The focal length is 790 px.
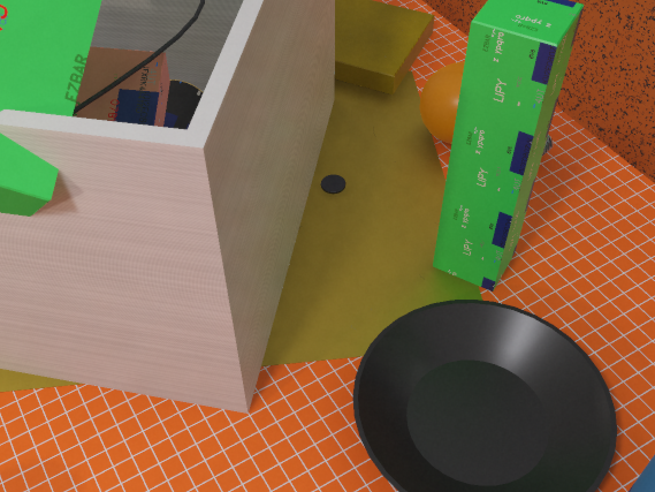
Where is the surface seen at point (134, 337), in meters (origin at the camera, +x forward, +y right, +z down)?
(0.436, -0.108, 0.051)

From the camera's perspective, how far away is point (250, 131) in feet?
1.27

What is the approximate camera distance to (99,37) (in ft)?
2.13

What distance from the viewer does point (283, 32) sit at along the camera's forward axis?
433 mm

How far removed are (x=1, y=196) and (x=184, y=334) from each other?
12.8 cm

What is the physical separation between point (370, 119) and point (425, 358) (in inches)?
9.25

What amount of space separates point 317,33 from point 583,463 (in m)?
0.32

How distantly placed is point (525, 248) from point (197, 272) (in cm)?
27.5

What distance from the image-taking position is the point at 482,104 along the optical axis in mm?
435

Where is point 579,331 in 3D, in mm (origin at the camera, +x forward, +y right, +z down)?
(520, 161, 55)

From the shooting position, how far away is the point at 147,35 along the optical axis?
640 millimetres

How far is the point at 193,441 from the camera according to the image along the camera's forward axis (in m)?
0.47

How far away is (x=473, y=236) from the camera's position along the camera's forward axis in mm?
511

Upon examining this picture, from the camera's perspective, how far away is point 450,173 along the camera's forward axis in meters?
0.48

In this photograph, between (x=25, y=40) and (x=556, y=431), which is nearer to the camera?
(x=25, y=40)

